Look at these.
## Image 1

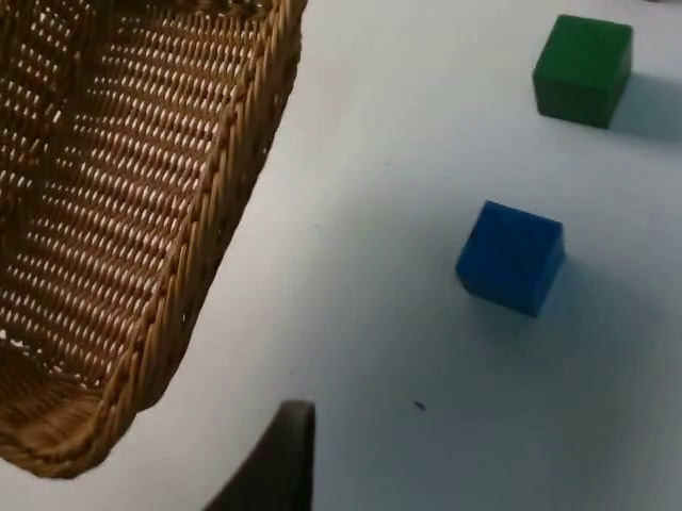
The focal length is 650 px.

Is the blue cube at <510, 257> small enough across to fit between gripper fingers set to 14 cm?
Yes.
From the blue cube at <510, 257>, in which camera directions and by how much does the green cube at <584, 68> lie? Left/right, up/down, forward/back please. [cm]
Right 5.5 cm, up 12.3 cm and forward 3.0 cm.
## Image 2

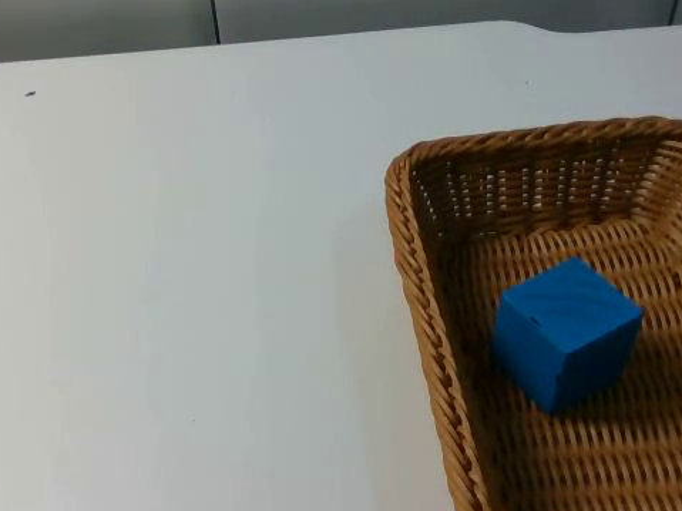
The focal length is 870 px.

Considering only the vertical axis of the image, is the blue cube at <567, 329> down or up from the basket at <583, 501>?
Up.
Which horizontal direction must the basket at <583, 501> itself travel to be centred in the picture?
Left.
